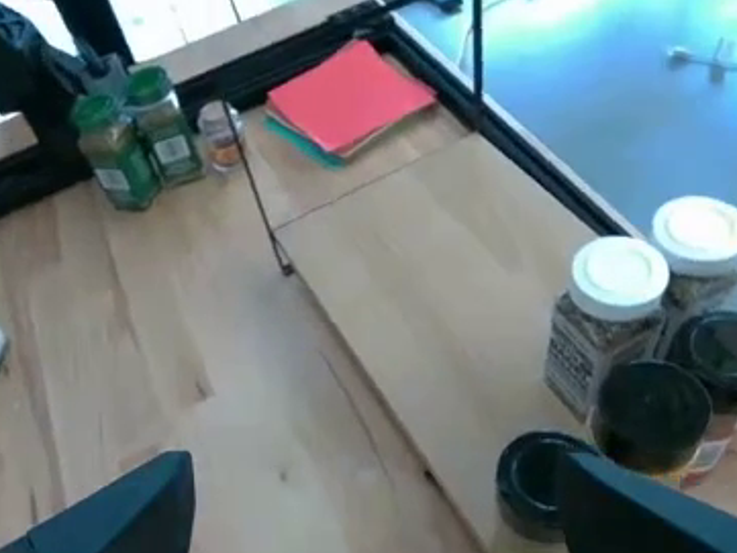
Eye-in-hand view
**i want the green lid at (148,84) where the small jar at (605,323) is. how far left/right, up/down and forward/back in camera terms? A rough figure will do.**
right: 298 millimetres, down: 237 millimetres, back: 277 millimetres

**Considering only width, is the green-lidded jar at (111,147) narrow enough to pass between fingers opened to 30 millimetres?**
no

**Tell me: is the green-lidded jar at (111,147) closer to or farther from the camera than the small jar at (605,323)?**
farther

**Is the gripper opening of 100 millimetres wide enough to fit around the small jar at (605,323)?**
yes

**Quick one: in the image, is the small jar at (605,323) right of the green-lidded jar at (111,147) or left of it?**
right

**Which horizontal direction does the green-lidded jar at (111,147) take toward the silver-lidded spice jar at (701,227) in this image, right or left?**
right

**Tell me whether the silver-lidded spice jar at (701,227) needs to go down or up in the image to reach the green lid.**
up

**In image coordinates, must the green-lidded jar at (111,147) move up or down to reach the small jar at (605,323)?**
down

